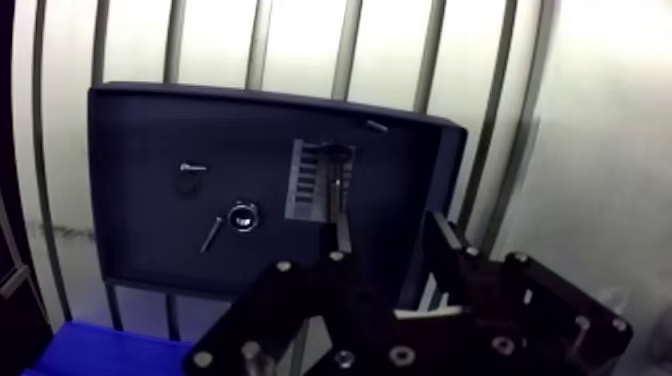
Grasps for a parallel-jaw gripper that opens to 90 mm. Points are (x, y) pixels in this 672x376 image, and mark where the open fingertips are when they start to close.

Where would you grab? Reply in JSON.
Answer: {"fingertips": [[204, 62], [224, 113]]}

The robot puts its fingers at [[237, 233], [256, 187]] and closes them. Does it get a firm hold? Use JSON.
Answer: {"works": true}

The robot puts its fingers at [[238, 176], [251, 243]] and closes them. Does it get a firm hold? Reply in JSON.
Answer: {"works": true}

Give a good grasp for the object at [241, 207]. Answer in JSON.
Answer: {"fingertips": [[215, 200], [276, 220]]}

